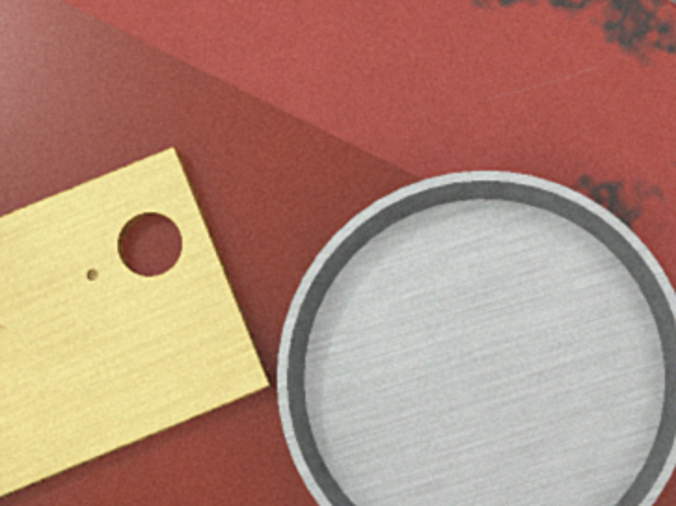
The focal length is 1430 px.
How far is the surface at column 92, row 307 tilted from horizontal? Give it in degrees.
0°

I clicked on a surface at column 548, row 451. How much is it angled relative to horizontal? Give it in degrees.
0°

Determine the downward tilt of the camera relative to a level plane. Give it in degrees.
82°

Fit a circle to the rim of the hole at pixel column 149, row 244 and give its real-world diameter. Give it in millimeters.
21 mm

